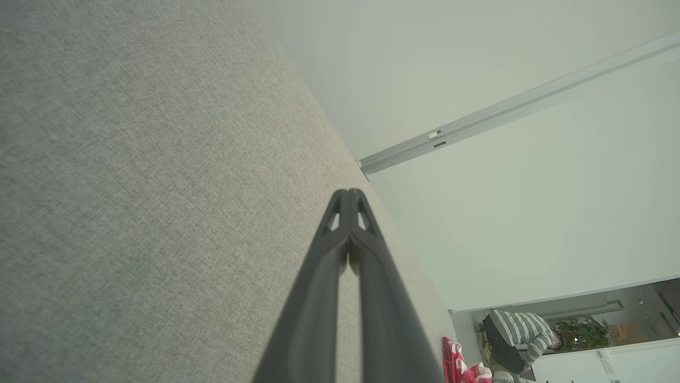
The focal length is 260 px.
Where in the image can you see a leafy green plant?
(581, 333)

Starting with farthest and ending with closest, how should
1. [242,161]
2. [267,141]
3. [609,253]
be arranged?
[609,253] > [267,141] > [242,161]

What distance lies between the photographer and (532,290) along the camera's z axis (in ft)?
3.568

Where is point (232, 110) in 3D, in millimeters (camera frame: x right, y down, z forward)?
(-91, -62, 219)

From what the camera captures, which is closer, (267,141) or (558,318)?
(267,141)

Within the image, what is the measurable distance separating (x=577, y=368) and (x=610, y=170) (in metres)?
3.379

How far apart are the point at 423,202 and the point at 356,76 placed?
47.2 centimetres

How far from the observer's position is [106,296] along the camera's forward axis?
115 millimetres

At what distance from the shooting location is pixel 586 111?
63.0cm

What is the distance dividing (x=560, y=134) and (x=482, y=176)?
220mm

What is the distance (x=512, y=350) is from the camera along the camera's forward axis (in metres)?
2.520

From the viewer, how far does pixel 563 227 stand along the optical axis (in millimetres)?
860

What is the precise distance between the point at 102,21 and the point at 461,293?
4.530ft

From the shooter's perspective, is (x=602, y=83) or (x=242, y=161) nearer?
(x=242, y=161)

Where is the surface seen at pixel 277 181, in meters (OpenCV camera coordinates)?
(-0.057, -0.002, 0.237)

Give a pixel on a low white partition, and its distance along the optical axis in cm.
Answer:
(601, 364), 260.6 cm

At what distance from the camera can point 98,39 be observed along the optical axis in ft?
0.476

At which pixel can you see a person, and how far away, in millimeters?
(518, 332), 2532 millimeters

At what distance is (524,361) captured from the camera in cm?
246.9

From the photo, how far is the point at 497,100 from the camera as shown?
2.113ft
